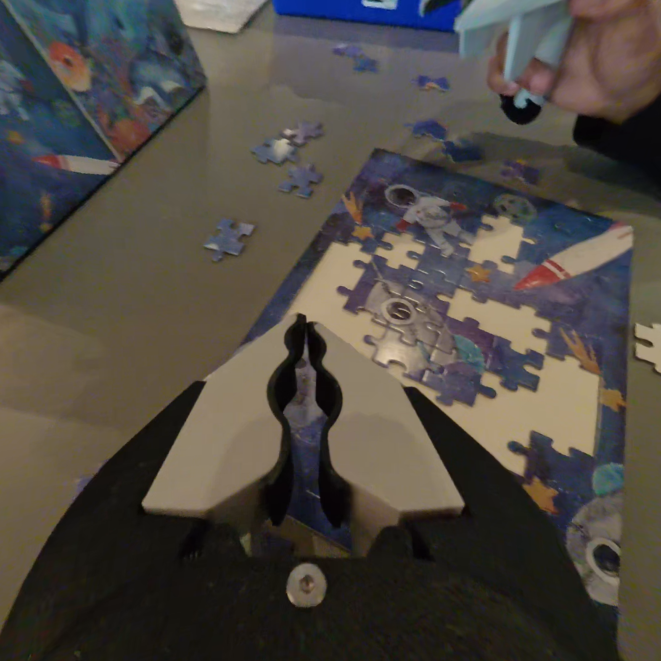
(1) The grey table @ (105, 366) or the point at (568, 162), farther from camera? Return JSON.
Solution: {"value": "point at (568, 162)"}
(2) distance from camera to the space-themed cardboard jigsaw puzzle @ (477, 300)? (in mm) Return JSON.
Solution: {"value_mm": 235}
(3) Who's farther from the camera here, the point at (276, 102) or the point at (313, 274)? Return JSON.
Solution: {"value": "point at (276, 102)"}
(4) Nearer to camera: the point at (488, 363), or the point at (509, 291)? Return JSON.
Solution: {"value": "point at (488, 363)"}
(5) depth from camera for the point at (562, 316)
(in mm) Return JSON.
Solution: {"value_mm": 232}
(6) Is the point at (498, 400) more distant from the camera than 90 mm? Return JSON.
Solution: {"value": true}
